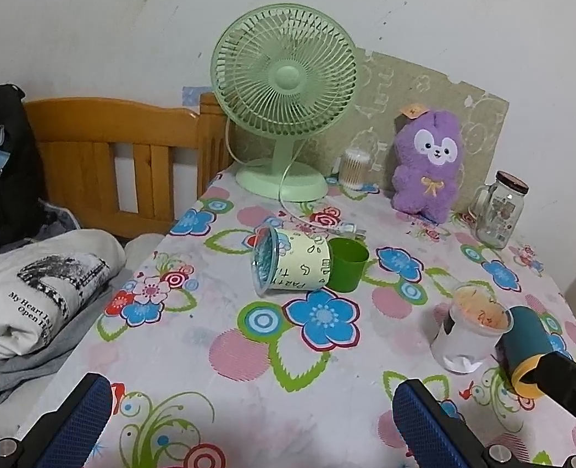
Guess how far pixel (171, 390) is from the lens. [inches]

Pixel (171, 390) sits about 10 in away.

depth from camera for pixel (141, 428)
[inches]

Roughly 8 in.

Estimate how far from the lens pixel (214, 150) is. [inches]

That's 27 in.

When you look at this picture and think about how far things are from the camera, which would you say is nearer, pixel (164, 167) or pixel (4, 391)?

Pixel (4, 391) is closer to the camera.

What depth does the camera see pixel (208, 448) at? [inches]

I'd say 8 in.

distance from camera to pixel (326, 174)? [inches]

Roughly 29 in from the viewpoint.

